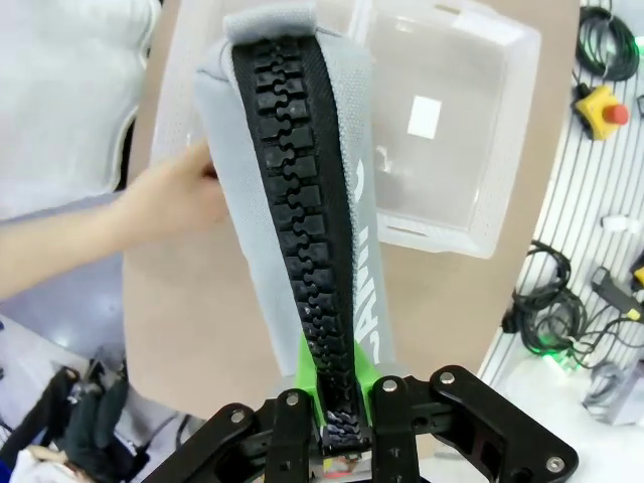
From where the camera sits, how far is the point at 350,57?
4.22 inches

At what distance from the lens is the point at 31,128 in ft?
1.11

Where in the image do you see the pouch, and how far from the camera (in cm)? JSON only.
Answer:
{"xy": [302, 232], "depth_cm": 9.6}

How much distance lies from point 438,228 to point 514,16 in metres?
0.32

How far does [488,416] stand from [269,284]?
0.10 metres

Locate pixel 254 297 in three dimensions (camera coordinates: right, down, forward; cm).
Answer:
(-10.2, 7.3, 52.4)

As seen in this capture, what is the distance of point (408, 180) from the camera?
45.7cm

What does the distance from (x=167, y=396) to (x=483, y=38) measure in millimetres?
774

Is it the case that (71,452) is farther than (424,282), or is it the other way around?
(71,452)

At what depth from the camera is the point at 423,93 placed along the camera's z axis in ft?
1.39

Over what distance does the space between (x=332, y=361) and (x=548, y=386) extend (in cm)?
65.6

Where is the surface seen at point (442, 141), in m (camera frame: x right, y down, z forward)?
(0.151, -0.136, 0.439)

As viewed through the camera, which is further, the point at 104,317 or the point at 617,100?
the point at 104,317

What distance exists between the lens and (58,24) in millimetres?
320

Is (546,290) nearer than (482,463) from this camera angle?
No

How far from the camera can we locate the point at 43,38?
307mm

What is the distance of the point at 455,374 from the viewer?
107 millimetres

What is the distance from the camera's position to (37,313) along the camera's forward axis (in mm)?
1716
